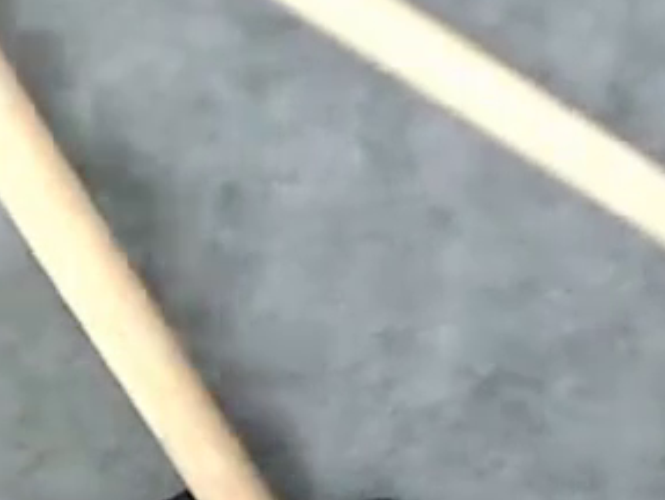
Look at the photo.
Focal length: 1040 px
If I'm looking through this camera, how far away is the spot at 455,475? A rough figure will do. 0.14 metres
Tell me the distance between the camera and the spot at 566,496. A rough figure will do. 0.13 metres
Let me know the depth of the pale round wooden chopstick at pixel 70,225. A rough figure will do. 0.13 metres
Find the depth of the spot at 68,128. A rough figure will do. 0.13 metres
